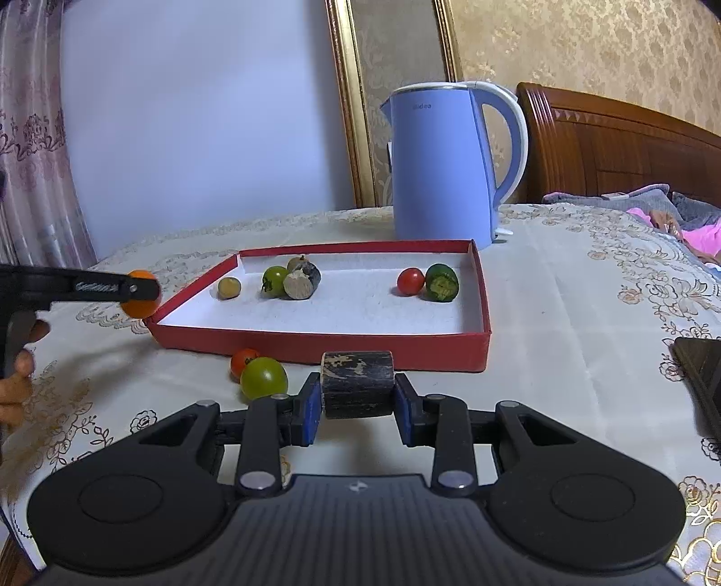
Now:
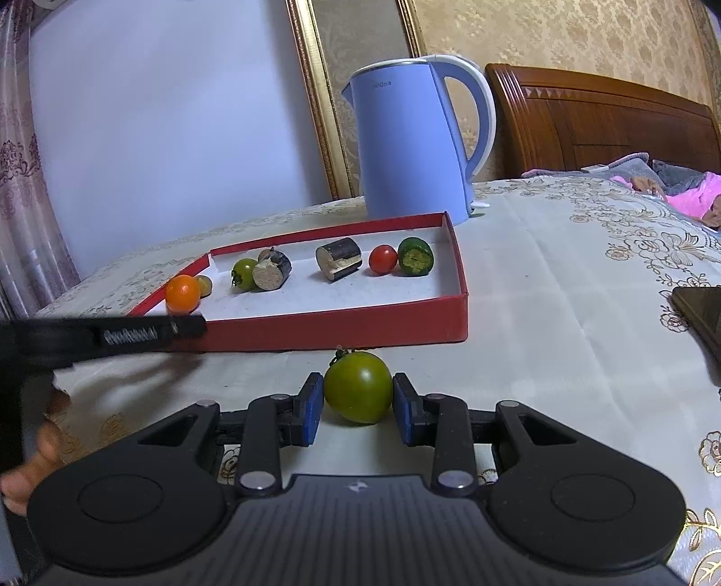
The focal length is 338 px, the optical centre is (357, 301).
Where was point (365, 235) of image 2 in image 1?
[394, 254]
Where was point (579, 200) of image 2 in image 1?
[598, 235]
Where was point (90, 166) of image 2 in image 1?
[116, 146]
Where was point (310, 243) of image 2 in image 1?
[339, 256]
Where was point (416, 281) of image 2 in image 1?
[440, 307]
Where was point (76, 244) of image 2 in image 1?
[95, 223]
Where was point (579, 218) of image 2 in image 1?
[596, 255]
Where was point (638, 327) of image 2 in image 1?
[638, 373]
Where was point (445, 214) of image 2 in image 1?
[472, 242]
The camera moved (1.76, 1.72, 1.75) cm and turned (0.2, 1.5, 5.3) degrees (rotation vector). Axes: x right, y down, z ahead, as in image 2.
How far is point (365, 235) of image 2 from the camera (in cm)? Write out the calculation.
In image 1: (394, 254)
Lens distortion: small
With the camera's turn undone = (394, 254) rotated by (-0.2, -1.5, -5.3) degrees = (381, 253)
Disparity in y = 253 - 235 = 18 px
Pixels from centre = 253 - 301 = -48 px
Depth = (focal length · move down - pixels from centre · move ahead) / disparity = (338 · 1.72 - (-48) · 1.75) / 18 = (581.36 - (-84)) / 18 = 665.36 / 18 = 37.0 cm
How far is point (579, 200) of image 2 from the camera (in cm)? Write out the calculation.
In image 1: (598, 235)
Lens distortion: too large to triangulate
Depth ≈ 42.7 cm
